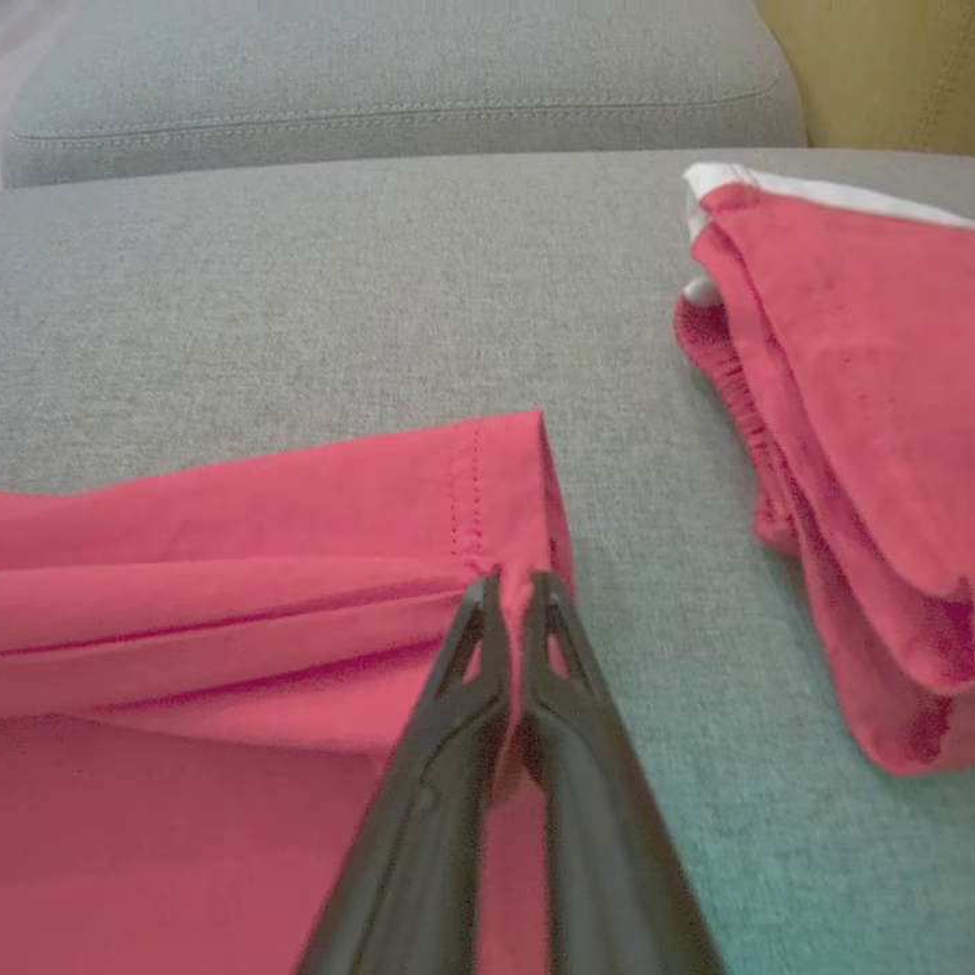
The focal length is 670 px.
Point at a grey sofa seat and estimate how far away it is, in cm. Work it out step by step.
Pixel: (176, 85)
Endpoints: (20, 95), (782, 55)
Size in the image = sqrt((782 - 20)^2 + (95 - 55)^2) = 763 px
Physical size ≈ 49.7 cm
Distance = focal length * physical size / size in the image = 670 * 49.7 / 763 = 43.6 cm
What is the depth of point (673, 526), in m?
0.16
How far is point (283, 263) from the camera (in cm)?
22.5
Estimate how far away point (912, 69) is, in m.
0.38
